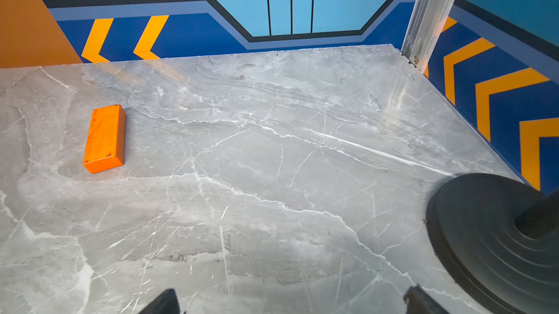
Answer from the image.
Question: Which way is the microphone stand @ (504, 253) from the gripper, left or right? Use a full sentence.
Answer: Compared with the jaws, the microphone stand @ (504, 253) is off to the right.

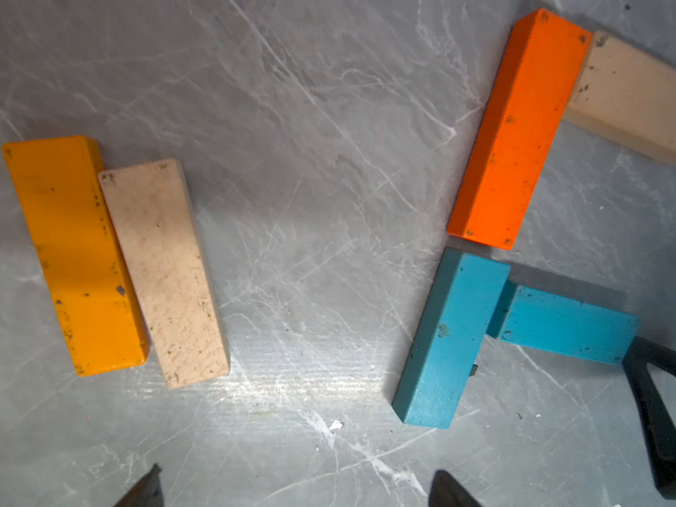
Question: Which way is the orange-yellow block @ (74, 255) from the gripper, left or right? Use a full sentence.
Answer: Compared with the jaws, the orange-yellow block @ (74, 255) is off to the left.

